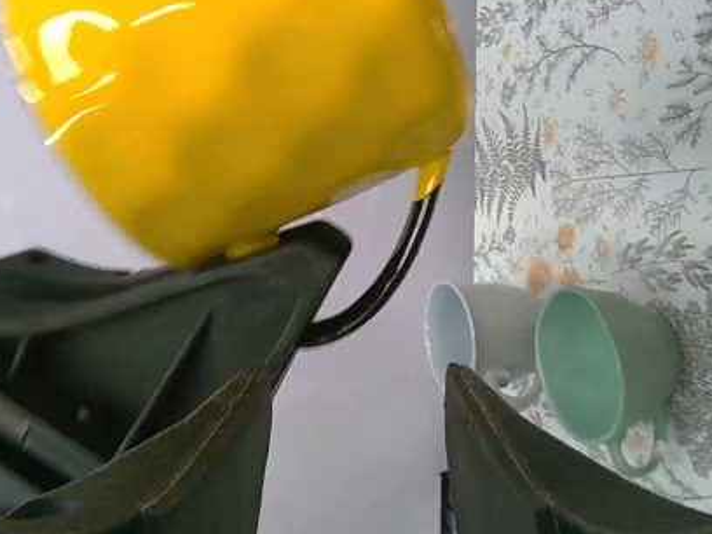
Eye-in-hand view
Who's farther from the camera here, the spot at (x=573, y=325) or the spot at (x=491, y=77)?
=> the spot at (x=491, y=77)
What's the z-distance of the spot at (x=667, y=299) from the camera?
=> 413 millimetres
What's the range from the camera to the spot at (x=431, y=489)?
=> 750 millimetres
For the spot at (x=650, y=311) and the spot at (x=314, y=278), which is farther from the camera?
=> the spot at (x=650, y=311)
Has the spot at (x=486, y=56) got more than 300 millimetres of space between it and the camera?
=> yes
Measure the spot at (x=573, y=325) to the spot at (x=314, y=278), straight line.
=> 300 millimetres
